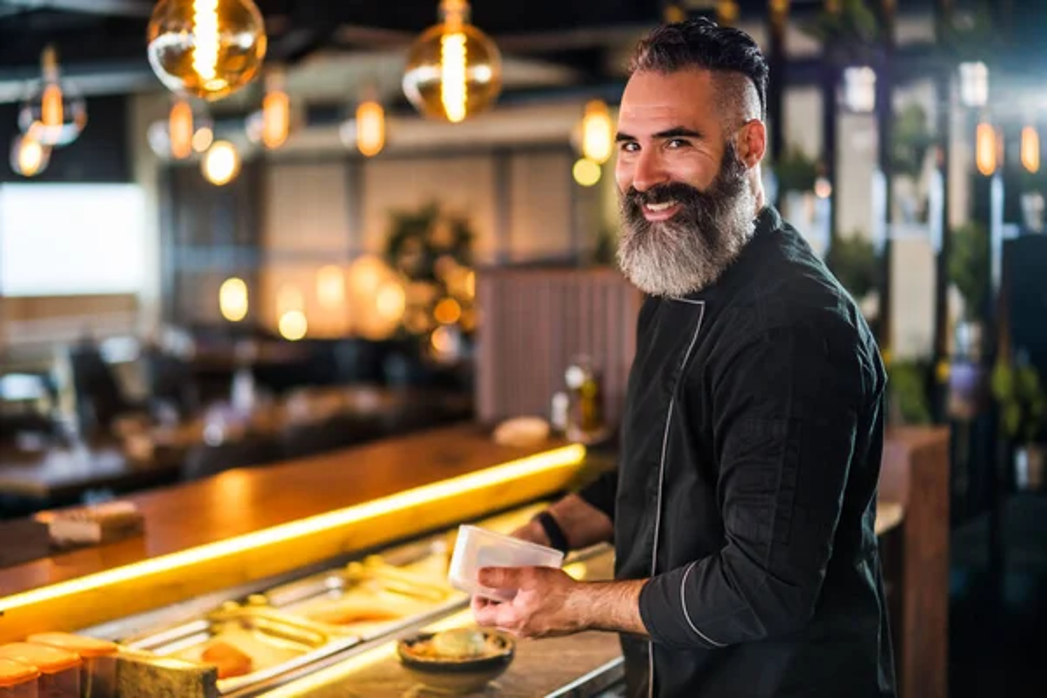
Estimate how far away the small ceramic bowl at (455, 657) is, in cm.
245.3
